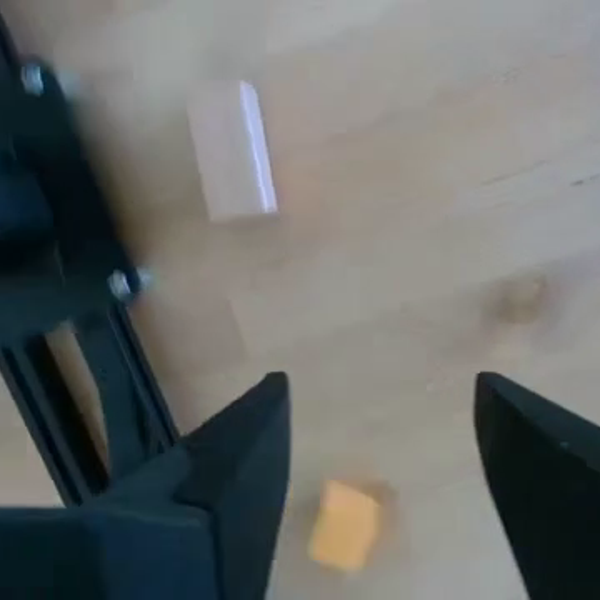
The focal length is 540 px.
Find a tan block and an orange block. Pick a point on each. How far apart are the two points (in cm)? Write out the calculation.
Tan block: at (232, 150), depth ~ 27.5 cm
Orange block: at (345, 525), depth ~ 30.8 cm
Difference in the image plane ~ 21.3 cm
Depth difference = 30.8 - 27.5 = 3.3 cm
Total distance = sqrt(difference in the image plane**2 + depth difference**2) = sqrt(21.3**2 + 3.3**2) = 21.6 cm
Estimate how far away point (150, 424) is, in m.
0.302
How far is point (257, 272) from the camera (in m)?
0.298
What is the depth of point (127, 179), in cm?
29.5
